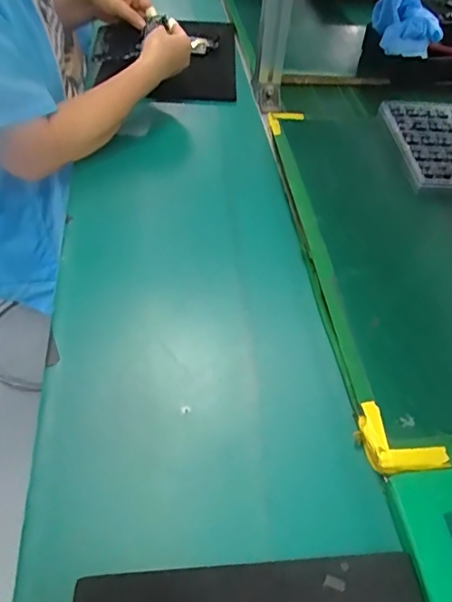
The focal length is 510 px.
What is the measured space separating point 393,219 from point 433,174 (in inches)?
4.43

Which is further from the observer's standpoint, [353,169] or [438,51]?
[438,51]

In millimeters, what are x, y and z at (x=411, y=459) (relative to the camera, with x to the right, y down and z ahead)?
(159, 135, 442)

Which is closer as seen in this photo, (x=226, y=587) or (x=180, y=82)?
(x=226, y=587)

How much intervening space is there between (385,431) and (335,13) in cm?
107.6

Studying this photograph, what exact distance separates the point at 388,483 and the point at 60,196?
23.45 inches

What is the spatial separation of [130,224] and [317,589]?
442 mm

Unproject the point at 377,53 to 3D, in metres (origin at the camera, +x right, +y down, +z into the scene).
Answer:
(0.269, -0.440, 0.901)

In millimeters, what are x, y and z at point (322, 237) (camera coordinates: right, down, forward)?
(119, -77, 626)

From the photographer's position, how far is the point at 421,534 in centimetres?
40.4

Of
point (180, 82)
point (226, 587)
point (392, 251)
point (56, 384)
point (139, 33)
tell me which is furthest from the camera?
point (180, 82)

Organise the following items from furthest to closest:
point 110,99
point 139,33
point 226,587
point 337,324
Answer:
point 139,33 → point 110,99 → point 337,324 → point 226,587

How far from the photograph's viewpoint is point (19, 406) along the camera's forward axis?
46.88 inches

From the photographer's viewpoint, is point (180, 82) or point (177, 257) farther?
point (180, 82)

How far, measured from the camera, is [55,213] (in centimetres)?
79.4

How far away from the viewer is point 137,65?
692 millimetres

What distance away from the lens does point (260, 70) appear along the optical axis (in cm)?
78.9

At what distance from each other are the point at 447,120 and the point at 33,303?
2.444ft

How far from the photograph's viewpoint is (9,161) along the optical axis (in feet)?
2.15

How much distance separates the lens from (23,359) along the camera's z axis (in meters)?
1.48

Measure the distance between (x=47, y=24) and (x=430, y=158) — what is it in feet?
1.86

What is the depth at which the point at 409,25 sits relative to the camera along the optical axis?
833mm

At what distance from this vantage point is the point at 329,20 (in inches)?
47.26
